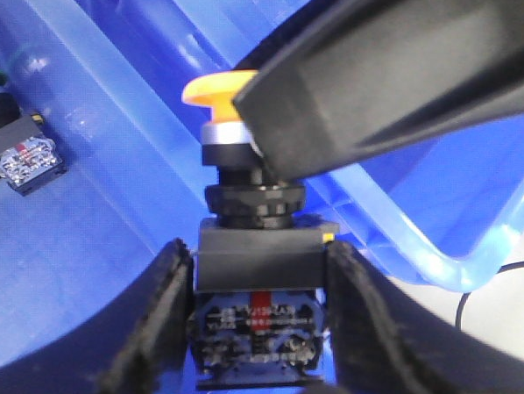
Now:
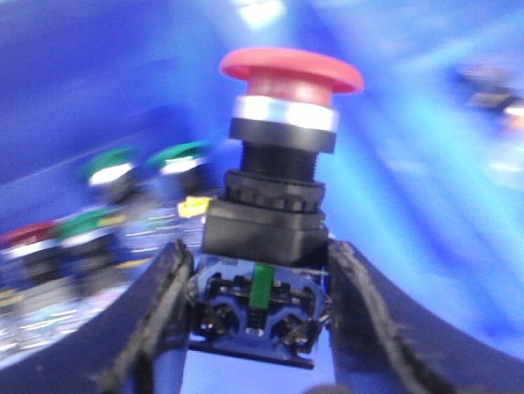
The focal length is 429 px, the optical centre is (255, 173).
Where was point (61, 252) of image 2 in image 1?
out of view
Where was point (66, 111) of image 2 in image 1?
out of view
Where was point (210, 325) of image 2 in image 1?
moved
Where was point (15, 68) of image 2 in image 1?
out of view
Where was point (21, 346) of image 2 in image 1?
out of view
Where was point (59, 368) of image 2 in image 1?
on the gripper
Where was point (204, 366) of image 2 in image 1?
[58, 299]
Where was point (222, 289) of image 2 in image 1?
moved
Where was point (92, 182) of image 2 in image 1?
out of view
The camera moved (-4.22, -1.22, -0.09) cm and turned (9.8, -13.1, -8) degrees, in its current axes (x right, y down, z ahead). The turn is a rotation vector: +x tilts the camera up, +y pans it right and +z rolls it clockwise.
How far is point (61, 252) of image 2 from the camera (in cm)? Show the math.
Same point in image 1: out of view, so can't triangulate
Estimated depth ≈ 27.9 cm
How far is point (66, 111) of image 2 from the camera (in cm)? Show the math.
Same point in image 1: out of view, so can't triangulate
Estimated depth ≈ 27.9 cm
